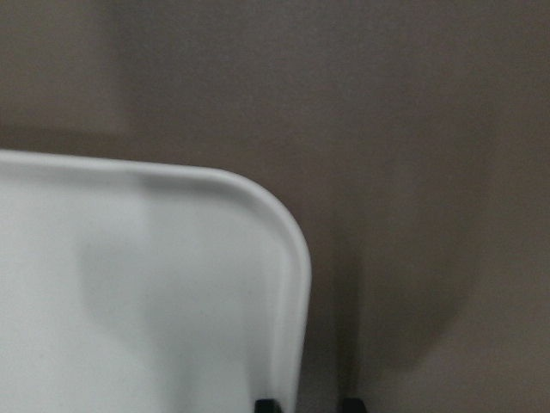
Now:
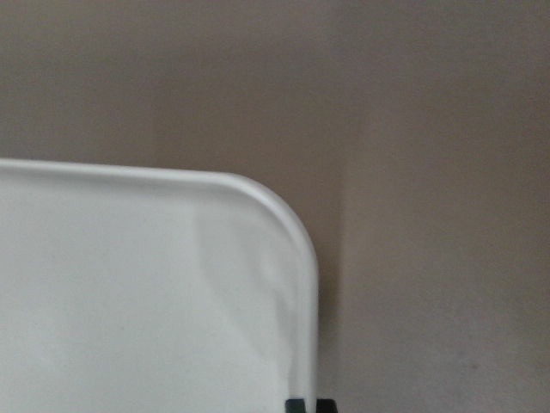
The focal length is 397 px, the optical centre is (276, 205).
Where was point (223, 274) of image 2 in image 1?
out of view
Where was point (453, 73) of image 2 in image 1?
out of view
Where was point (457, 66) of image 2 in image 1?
out of view
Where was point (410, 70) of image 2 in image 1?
out of view
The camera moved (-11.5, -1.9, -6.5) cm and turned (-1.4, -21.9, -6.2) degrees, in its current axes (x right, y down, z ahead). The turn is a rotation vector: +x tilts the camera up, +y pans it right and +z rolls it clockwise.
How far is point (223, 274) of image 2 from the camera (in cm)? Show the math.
Same point in image 1: out of view, so can't triangulate
Depth: about 23.1 cm
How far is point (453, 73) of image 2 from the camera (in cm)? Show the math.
Same point in image 1: out of view, so can't triangulate
Depth: about 20.0 cm
